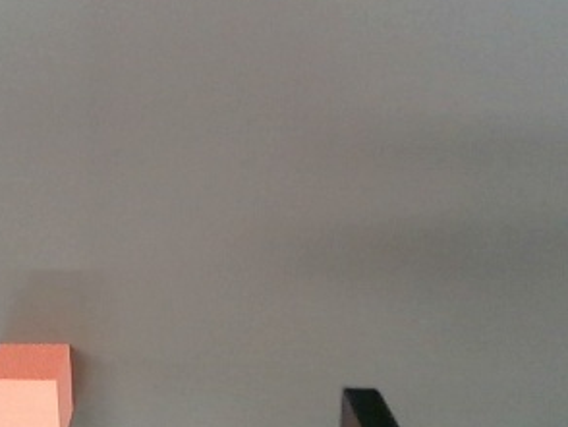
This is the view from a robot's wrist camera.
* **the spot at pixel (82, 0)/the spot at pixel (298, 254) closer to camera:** The spot at pixel (82, 0)
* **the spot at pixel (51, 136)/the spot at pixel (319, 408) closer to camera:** The spot at pixel (51, 136)
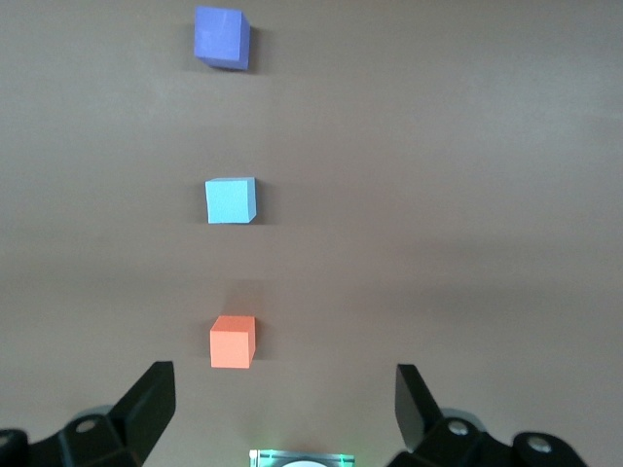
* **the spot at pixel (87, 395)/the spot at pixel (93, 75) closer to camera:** The spot at pixel (93, 75)
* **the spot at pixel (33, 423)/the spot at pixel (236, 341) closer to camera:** The spot at pixel (236, 341)
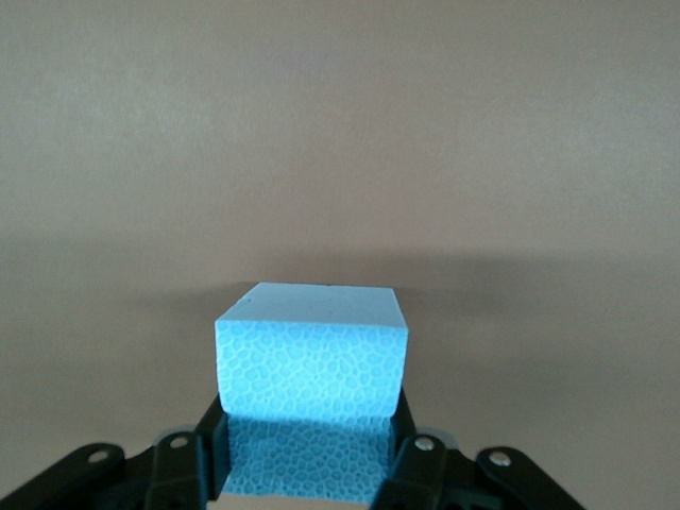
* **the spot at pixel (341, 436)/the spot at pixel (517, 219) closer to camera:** The spot at pixel (341, 436)
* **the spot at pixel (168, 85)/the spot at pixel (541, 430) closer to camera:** The spot at pixel (168, 85)
